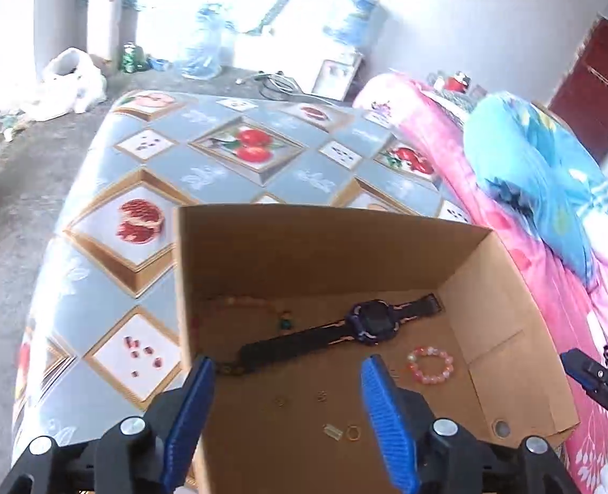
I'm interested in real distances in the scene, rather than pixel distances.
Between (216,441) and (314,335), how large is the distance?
0.114m

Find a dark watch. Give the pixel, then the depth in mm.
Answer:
(348, 329), 272 mm

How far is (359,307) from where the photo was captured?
0.285 m

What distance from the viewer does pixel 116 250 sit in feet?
0.843

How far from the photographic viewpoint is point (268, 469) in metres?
0.186

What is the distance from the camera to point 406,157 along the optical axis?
52.3 cm

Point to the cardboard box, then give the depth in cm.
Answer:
(338, 257), 25.9 cm

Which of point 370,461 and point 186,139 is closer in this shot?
point 370,461

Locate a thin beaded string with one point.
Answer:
[242, 302]

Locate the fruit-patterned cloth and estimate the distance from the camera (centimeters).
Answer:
(135,225), 28.0 centimeters

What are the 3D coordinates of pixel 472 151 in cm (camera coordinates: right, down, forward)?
(29.1, -17.2, 49.9)

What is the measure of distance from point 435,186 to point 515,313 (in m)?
0.279

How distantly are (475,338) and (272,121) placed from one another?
0.407 metres

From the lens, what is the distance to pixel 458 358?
0.974 feet

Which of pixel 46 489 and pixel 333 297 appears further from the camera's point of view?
pixel 333 297

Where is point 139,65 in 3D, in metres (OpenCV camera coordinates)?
(-0.849, -1.005, 1.408)

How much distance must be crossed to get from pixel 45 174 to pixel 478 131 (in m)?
1.183

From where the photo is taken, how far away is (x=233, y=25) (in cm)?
143.6

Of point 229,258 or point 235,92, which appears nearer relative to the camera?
point 229,258

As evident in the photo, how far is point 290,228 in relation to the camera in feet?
0.726

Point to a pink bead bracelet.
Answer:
(431,364)

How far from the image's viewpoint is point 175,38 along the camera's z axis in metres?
1.419
